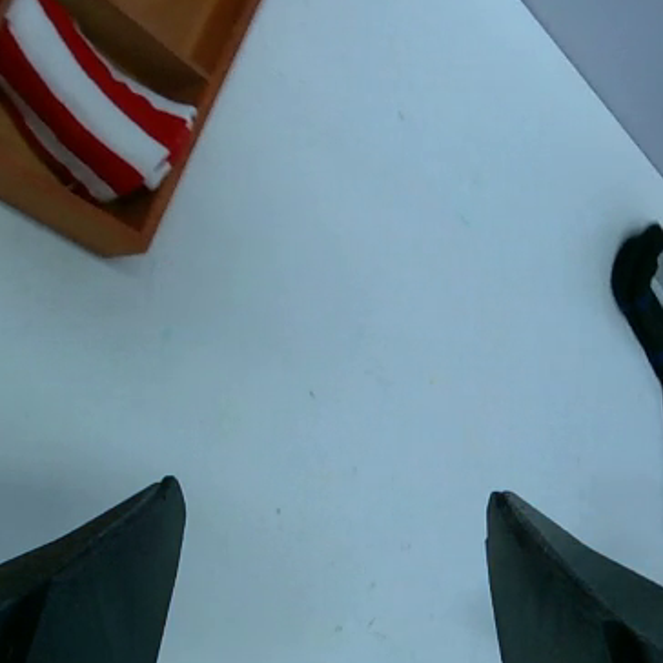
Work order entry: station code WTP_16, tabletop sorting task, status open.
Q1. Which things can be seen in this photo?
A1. A brown tray with a red and white striped cloth in it, a dark object at the right edge, and two gripper fingers are in view on a white surface.

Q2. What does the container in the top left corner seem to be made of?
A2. It seems to be made of wood.

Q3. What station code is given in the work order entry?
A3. The station code is WTP_16.

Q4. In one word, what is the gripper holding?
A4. Nothing

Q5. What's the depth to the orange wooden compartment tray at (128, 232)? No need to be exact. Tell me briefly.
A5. About 12 inches from the camera.

